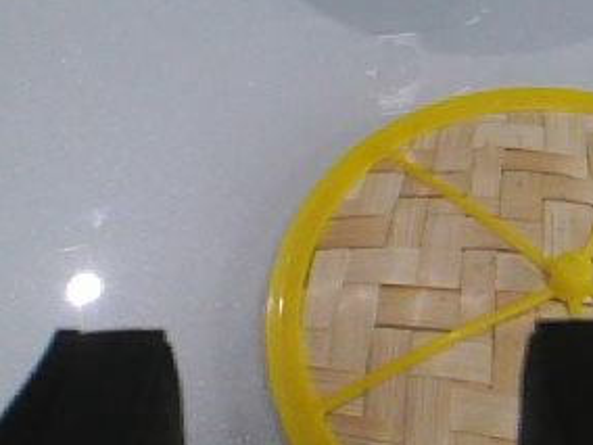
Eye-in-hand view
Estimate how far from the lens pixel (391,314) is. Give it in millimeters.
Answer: About 376mm from the camera.
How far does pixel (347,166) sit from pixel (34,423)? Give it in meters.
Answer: approx 0.339m
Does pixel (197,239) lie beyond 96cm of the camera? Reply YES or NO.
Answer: NO
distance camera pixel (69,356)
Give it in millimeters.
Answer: Somewhere near 100mm.
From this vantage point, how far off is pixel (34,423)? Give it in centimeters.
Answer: 9.1cm or so.
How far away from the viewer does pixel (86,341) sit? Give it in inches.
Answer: I'd say 4.0in.
